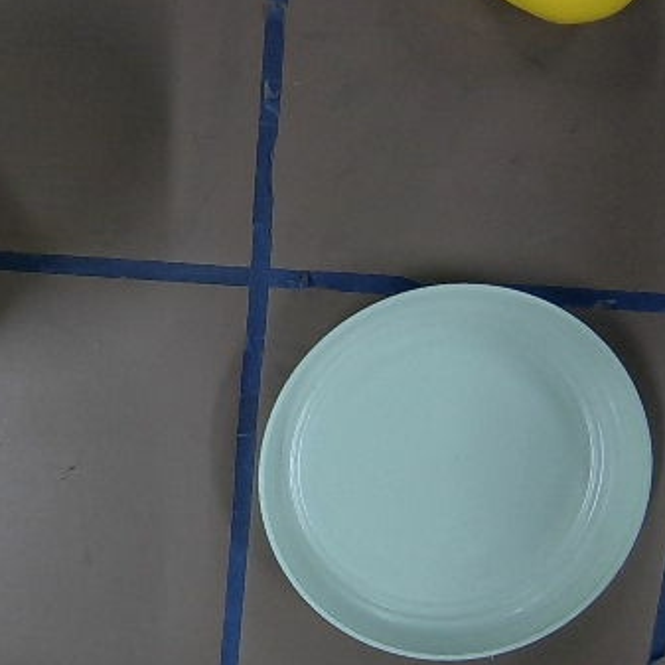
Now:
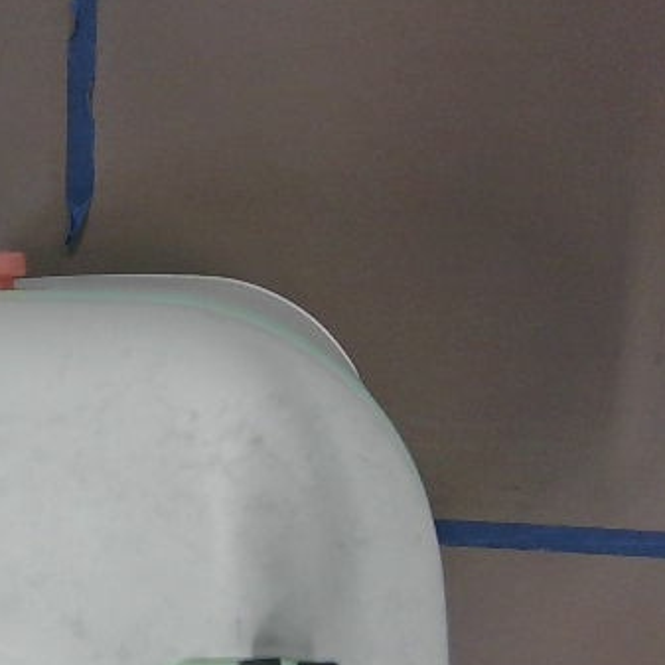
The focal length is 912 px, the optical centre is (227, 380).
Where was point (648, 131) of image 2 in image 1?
out of view
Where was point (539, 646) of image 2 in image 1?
[124, 349]
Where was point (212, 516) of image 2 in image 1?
out of view
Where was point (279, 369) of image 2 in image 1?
out of view
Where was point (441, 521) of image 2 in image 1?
[52, 256]
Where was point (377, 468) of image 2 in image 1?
out of view
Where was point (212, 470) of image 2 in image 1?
out of view
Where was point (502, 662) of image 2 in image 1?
[99, 361]
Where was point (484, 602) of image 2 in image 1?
[84, 317]
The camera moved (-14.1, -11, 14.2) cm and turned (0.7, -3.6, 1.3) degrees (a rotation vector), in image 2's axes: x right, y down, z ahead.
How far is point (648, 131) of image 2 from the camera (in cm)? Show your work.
Match in image 1: out of view, so can't triangulate
Depth by eye ≈ 30.7 cm
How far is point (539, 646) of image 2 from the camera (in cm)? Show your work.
Match in image 1: (124, 349)
Lens distortion: small
Without the rotation = (124, 349) rotated by (-0.7, 3.6, -1.3) degrees = (181, 362)
Disparity in x = 181 - 539 = -358 px
Pixels from centre = 181 - 227 = -46 px
Depth = (focal length * move right - pixels from centre * move ahead) / disparity = (912 * (-14.1) - (-46) * 14.2) / (-358) = (-12859.2 - (-653.2)) / (-358) = -12206 / (-358) = 34.1 cm
